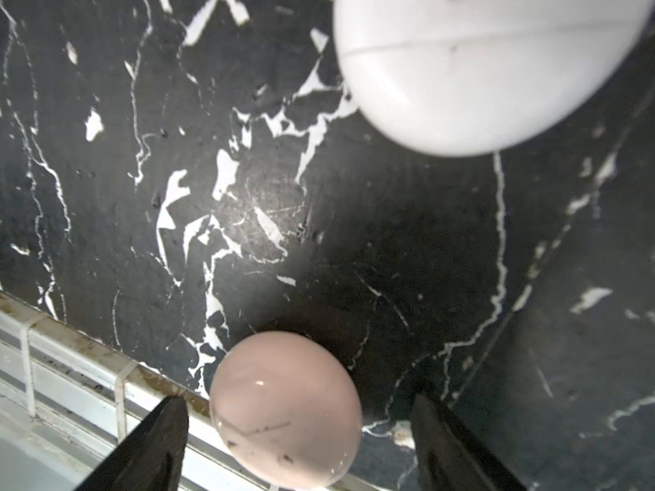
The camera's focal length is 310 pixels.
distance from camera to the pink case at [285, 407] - 0.087 m
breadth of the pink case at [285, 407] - 0.047 m
